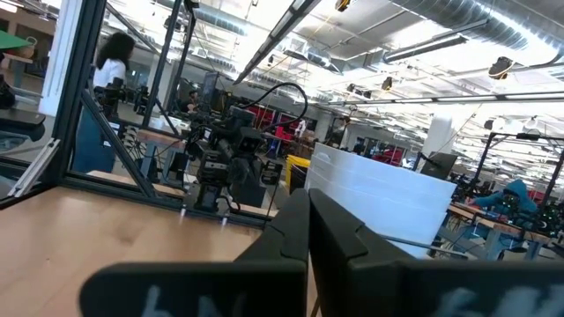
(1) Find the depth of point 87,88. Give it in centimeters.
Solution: I'd say 69 cm.
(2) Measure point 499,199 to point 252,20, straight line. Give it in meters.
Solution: It's about 4.07 m.
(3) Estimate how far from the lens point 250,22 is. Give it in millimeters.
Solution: Point 250,22 sits about 4547 mm away.
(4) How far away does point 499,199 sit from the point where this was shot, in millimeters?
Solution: Point 499,199 sits about 3020 mm away.
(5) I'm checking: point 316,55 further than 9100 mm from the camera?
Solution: No.
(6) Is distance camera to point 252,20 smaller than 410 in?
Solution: Yes.
